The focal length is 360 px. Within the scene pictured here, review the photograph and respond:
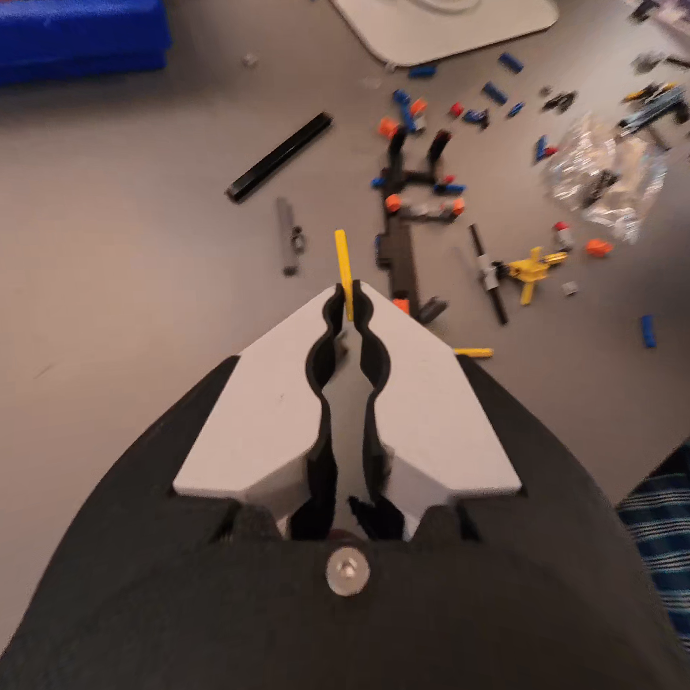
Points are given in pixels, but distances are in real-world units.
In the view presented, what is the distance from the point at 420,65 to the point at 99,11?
240mm

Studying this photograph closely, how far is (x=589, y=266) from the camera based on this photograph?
0.27 m

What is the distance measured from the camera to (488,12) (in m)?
0.33

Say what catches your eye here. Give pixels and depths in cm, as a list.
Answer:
- yellow axle (343, 262): 14.9 cm
- table (63, 290): 20.4 cm

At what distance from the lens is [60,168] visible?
0.22m

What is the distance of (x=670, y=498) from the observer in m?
0.25

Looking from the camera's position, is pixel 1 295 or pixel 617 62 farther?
pixel 617 62

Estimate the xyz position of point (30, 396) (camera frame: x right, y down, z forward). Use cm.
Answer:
(-16.2, 2.5, 18.8)

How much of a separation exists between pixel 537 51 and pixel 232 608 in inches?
18.64

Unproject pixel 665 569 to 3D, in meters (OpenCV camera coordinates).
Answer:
(0.200, 0.139, 0.229)

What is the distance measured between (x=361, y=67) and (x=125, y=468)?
344 mm

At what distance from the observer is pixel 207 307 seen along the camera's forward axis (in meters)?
0.21

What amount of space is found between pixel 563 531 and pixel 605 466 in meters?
0.21

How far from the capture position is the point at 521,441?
2.86 inches

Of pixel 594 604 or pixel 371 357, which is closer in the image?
pixel 594 604

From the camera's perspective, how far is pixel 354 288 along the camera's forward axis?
128 mm

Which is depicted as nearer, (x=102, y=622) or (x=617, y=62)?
(x=102, y=622)

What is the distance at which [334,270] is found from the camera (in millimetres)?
234
